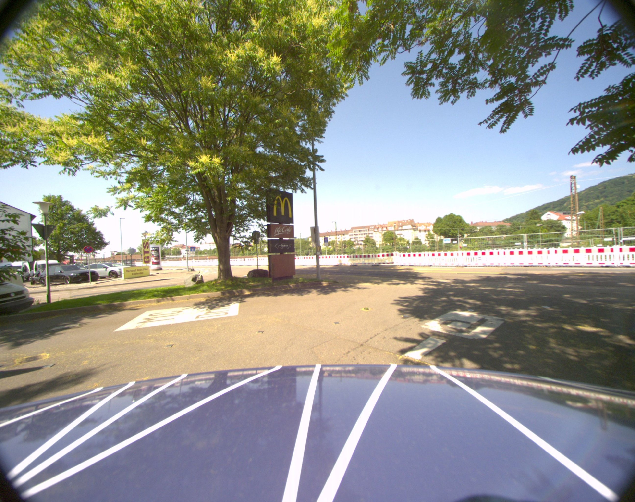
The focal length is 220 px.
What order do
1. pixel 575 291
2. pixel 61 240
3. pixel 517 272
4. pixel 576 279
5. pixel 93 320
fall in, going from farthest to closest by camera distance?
pixel 61 240 > pixel 517 272 > pixel 576 279 > pixel 575 291 > pixel 93 320

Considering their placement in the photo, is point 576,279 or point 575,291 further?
point 576,279

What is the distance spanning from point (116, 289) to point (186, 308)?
42.8ft

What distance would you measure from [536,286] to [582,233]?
42.2 metres

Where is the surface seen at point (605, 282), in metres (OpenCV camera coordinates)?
(10.92, 1.10, 8.50)

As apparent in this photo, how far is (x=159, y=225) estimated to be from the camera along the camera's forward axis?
12.7 m

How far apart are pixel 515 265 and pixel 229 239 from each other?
1625 centimetres

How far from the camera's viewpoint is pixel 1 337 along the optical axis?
5.00 m

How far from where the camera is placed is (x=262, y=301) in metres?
7.48

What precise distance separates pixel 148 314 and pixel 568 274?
17259 millimetres

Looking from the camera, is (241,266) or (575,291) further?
(241,266)

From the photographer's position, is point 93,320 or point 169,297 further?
point 169,297

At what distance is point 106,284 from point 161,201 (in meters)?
15.1

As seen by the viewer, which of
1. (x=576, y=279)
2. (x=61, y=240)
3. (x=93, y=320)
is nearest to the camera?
(x=93, y=320)

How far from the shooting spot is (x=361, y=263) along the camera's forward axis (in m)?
20.2

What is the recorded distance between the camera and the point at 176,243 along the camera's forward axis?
11.7 metres

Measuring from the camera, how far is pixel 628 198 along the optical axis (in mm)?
77040

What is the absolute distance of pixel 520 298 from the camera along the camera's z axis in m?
6.47

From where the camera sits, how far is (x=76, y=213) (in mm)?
52550

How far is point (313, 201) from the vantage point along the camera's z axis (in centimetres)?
1077

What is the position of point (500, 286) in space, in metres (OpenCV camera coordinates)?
(7.09, 1.30, 8.69)

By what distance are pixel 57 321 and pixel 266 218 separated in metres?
7.26

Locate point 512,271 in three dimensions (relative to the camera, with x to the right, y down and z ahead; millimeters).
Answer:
(10642, 1012, 12218)
